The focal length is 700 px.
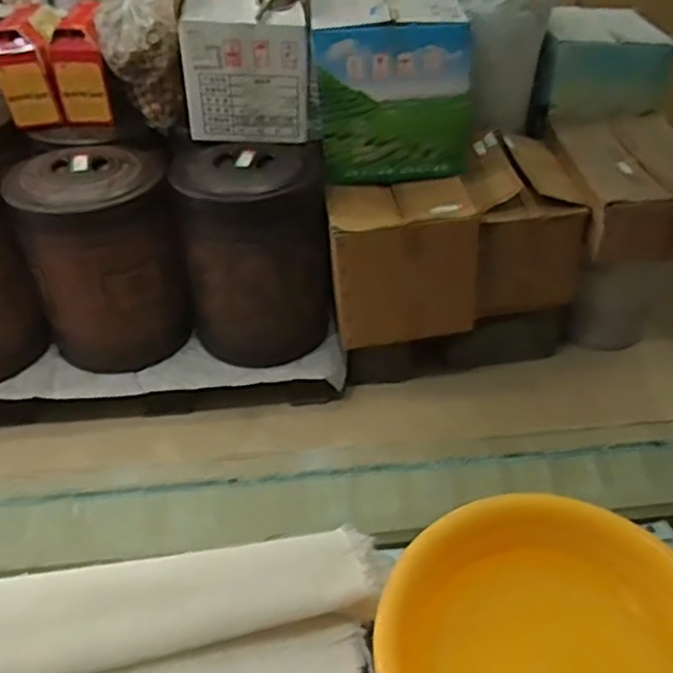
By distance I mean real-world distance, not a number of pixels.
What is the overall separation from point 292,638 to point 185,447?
156.4cm

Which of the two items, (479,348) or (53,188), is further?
(479,348)

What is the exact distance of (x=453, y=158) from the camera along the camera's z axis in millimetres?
1888

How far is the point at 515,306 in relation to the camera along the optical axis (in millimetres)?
2265

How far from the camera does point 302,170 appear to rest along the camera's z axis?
6.005 feet

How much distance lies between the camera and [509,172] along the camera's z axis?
1.917m

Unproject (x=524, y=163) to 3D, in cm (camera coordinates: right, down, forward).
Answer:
(54.5, -49.7, 197.5)

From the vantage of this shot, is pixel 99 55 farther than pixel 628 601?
Yes

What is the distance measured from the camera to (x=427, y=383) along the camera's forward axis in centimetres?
224.6

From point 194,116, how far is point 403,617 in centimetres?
160.5

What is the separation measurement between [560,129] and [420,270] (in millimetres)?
682

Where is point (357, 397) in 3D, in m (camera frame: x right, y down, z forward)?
(0.072, 0.195, 2.197)

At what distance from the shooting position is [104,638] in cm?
60.2

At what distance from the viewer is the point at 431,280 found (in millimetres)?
1877

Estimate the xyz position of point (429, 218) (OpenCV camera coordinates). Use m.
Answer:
(0.240, -0.299, 1.759)

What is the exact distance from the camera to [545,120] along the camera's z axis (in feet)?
6.913

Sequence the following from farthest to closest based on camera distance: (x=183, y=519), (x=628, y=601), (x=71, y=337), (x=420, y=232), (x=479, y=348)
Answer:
(x=479, y=348), (x=71, y=337), (x=420, y=232), (x=183, y=519), (x=628, y=601)

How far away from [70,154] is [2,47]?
32.4 centimetres

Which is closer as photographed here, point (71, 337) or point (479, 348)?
point (71, 337)

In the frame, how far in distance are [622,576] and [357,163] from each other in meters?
1.498

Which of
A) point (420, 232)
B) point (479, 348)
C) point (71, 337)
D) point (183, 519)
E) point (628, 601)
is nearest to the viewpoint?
point (628, 601)

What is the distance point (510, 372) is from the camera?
7.884ft

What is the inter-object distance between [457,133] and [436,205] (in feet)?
0.655
